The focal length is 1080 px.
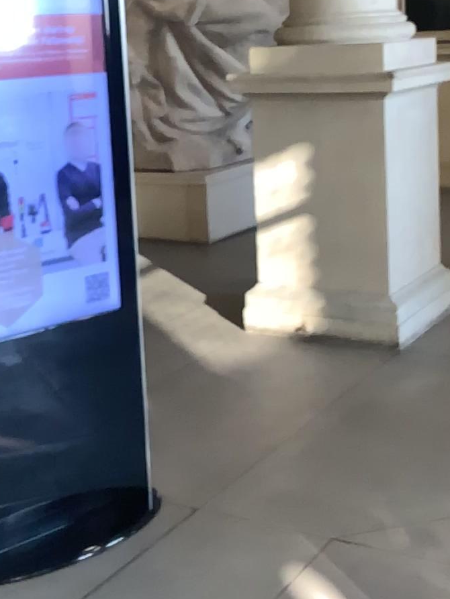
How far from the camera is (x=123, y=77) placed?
4131mm

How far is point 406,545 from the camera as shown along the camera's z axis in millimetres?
3275

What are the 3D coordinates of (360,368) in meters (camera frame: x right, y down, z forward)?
(0.61, 0.31, 4.92)

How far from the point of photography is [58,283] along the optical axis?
133 inches

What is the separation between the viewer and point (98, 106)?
334cm

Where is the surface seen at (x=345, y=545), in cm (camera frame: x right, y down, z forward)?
(36, 72, 330)

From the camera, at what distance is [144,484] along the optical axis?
11.7ft

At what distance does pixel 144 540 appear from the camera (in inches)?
134

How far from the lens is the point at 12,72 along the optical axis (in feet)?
10.3

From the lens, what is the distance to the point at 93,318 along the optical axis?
136 inches

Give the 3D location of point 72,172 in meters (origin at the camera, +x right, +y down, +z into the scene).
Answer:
(-0.47, -0.39, 3.34)

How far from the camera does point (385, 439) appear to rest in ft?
13.4
